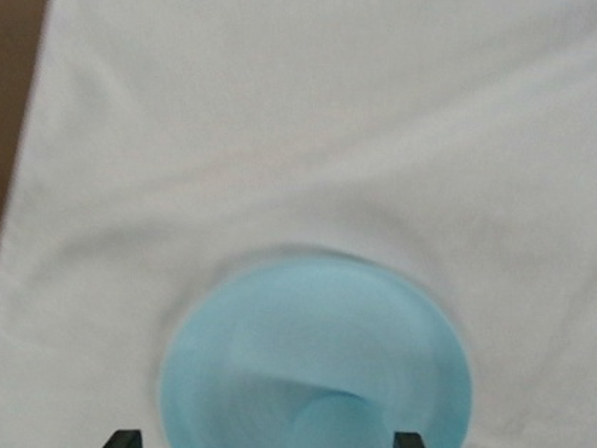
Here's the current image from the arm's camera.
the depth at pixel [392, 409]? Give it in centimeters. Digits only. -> 33.0
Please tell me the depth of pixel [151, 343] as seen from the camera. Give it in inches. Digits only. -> 12.8
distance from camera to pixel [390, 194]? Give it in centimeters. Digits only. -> 30.5
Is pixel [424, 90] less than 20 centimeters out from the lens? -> no
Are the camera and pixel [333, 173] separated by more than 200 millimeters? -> yes
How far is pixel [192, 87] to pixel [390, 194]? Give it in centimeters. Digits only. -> 12.1
